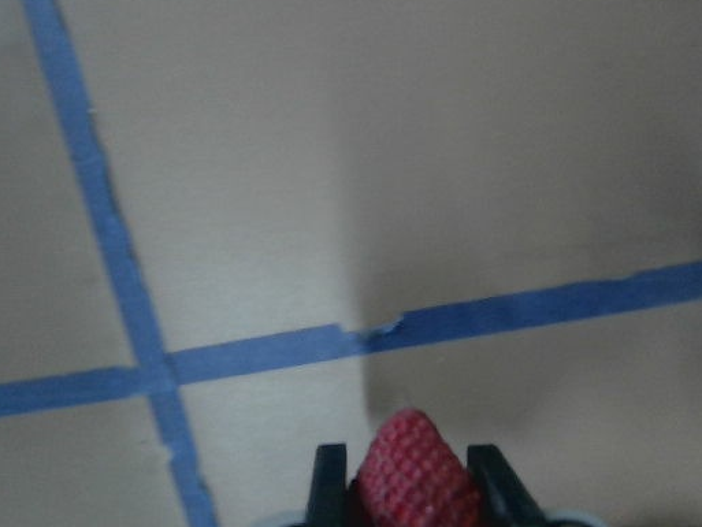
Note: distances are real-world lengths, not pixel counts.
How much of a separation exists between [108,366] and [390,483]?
90 mm

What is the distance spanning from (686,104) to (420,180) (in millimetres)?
63

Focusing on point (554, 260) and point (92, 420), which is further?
point (92, 420)

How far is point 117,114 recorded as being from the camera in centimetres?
16.1

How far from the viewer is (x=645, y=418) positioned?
0.164 metres

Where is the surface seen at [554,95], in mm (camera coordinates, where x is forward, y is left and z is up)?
(148, -48, 40)

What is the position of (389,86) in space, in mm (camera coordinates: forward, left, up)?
(152, -9, 42)

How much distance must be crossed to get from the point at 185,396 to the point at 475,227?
0.300 feet

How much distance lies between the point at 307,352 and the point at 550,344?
0.208 ft

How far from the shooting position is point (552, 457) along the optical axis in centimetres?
16.9

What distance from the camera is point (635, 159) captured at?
0.149 meters

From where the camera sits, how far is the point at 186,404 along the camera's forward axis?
0.178m

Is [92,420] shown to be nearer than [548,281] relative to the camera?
No

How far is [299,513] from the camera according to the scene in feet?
0.589

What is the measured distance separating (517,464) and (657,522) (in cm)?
4.1

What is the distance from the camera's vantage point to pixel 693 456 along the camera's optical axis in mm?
165

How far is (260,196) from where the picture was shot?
0.531ft

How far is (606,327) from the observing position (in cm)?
15.9

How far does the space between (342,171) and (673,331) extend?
3.62 inches

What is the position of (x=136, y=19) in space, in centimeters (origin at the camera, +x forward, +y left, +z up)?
(15.5, 5.2, 5.9)

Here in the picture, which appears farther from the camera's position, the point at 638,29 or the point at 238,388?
the point at 238,388
